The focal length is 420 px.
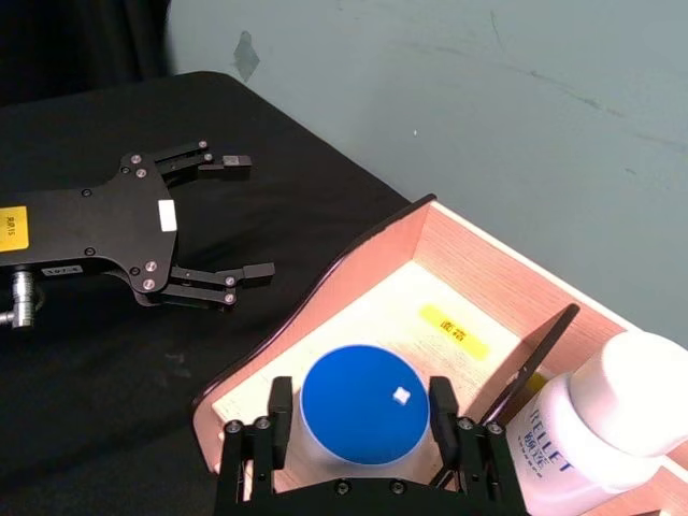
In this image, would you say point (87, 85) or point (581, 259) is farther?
point (87, 85)

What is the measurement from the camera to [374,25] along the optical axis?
45.1 cm

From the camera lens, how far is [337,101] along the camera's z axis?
0.548 m

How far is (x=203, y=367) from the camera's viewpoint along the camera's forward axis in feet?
1.070

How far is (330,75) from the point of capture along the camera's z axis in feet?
1.758

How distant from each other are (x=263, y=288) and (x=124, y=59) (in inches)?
24.11

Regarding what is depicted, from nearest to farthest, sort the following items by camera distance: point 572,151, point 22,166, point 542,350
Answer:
point 542,350, point 572,151, point 22,166

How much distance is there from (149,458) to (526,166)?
0.386m

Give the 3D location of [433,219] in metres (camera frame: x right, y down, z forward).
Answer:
(0.062, -0.026, 0.283)

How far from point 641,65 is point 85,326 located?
1.514 ft

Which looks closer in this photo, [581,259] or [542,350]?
[542,350]

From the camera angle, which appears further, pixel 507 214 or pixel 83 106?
pixel 83 106

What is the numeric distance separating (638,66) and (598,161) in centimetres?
7.3

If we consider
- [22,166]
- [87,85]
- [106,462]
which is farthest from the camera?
[87,85]

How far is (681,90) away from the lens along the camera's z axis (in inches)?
11.27

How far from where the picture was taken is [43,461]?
0.267m

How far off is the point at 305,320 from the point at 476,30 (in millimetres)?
305

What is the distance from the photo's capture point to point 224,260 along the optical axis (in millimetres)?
410

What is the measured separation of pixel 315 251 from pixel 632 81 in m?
0.297

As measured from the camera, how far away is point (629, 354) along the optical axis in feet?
0.457

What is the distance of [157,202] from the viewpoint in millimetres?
241

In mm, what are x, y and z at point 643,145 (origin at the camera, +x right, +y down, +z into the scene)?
(228, -85, 316)

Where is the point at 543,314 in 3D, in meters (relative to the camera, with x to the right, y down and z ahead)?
(0.122, 0.034, 0.253)
